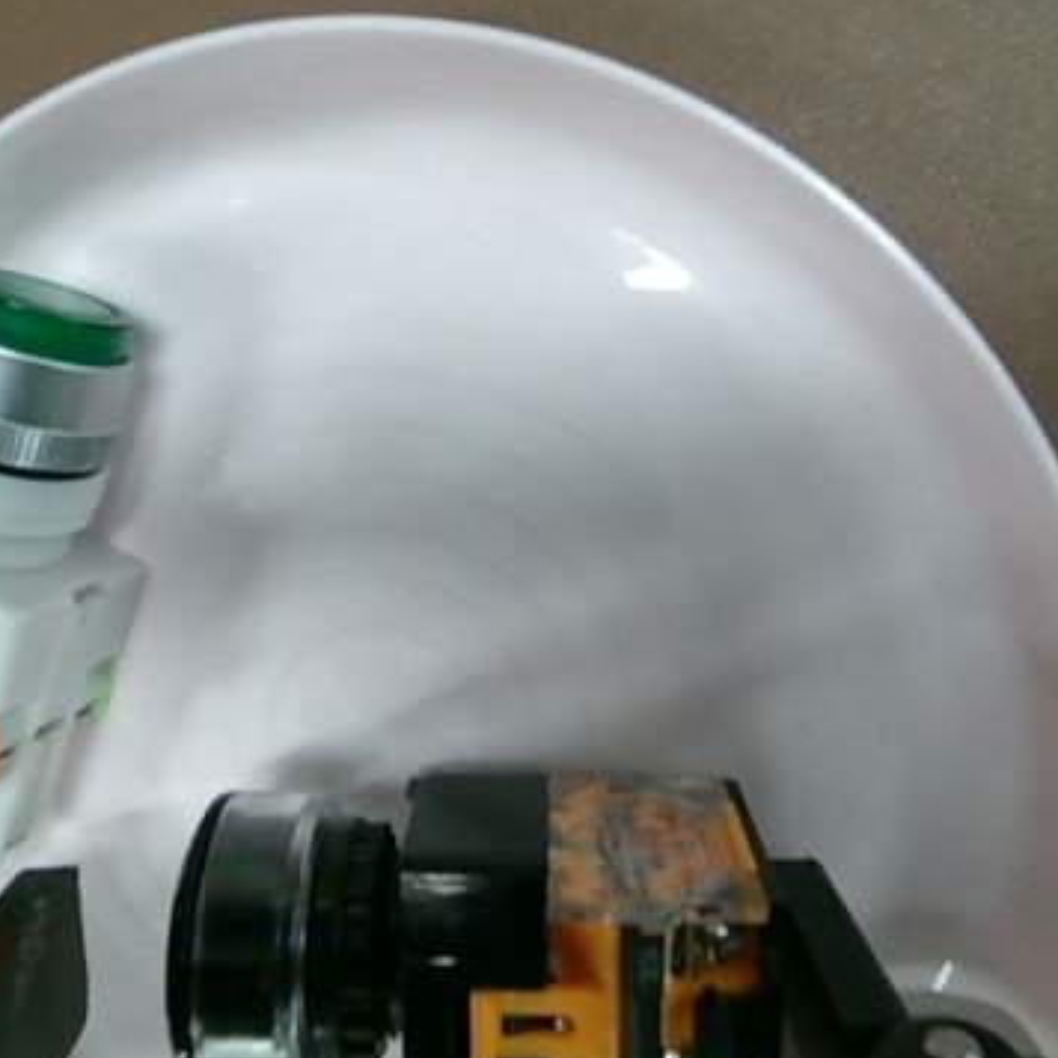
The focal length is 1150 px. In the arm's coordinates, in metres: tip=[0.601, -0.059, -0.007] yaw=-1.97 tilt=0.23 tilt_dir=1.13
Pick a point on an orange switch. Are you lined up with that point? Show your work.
Orange switch: at (459, 940)
Going straight down, the gripper lands at: (421, 884)
Offset right in the image ~ 0.015 m
Offset up in the image ~ 0.011 m (as if seen from straight overhead; perspective puts the point's pixel below the landing spot)
Image right, in the arm's axes = (cos(yaw), sin(yaw)) = (cos(-1.97), sin(-1.97)) = (-0.389, -0.921)
Image up, in the arm's axes = (-sin(yaw), cos(yaw)) = (0.921, -0.389)
Move = offset right * image right + offset up * image up = 0.015 * (-0.389, -0.921) + 0.011 * (0.921, -0.389) = (0.004, -0.018) m
Target = tip + move = (0.601, -0.059) + (0.004, -0.018) = (0.605, -0.077) m
Length of the move = sqrt(0.004**2 + (-0.018)**2) = 0.018 m
Lined up (within 0.02 m)? 0.018 < 0.02, so yes
